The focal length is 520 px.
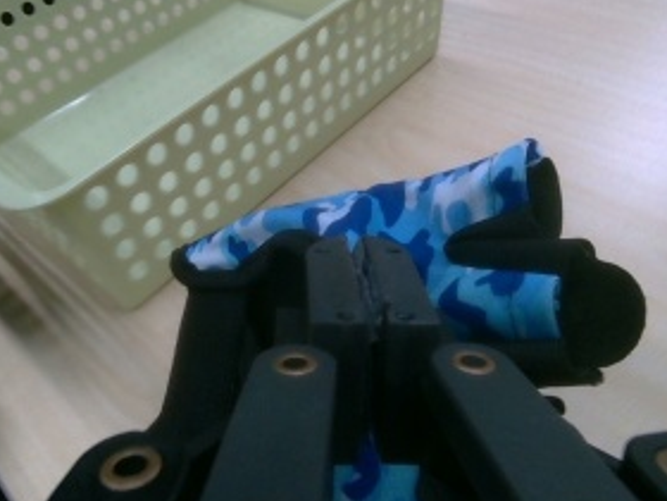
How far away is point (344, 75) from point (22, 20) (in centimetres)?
21.3

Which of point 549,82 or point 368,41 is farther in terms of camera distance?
point 549,82

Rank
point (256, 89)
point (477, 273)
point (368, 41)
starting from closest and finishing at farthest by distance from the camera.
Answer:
point (477, 273)
point (256, 89)
point (368, 41)

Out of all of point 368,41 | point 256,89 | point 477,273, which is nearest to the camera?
point 477,273

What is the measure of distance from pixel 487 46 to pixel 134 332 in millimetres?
291

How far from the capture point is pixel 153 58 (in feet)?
1.270

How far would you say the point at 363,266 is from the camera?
0.100 m

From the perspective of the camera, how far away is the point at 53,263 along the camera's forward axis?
0.265 m

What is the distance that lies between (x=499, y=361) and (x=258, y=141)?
0.199 meters

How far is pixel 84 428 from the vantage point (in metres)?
0.206

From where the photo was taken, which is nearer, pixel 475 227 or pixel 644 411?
pixel 475 227

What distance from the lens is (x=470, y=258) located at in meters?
0.110

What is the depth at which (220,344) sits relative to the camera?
98mm

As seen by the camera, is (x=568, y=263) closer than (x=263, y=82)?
Yes

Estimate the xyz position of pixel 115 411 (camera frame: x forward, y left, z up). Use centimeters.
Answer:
(21.0, 9.1, -6.7)

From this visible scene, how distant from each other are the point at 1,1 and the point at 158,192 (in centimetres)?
20.3

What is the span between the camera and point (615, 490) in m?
0.050

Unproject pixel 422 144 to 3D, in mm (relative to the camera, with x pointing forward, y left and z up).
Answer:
(298, -50, 61)

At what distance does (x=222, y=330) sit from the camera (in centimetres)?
10.0

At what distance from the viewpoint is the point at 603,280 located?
0.105 m

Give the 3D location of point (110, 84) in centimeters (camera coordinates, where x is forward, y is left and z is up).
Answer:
(37.0, 16.5, 12.2)

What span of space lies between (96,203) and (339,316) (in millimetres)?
147

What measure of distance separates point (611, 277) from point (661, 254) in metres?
0.159
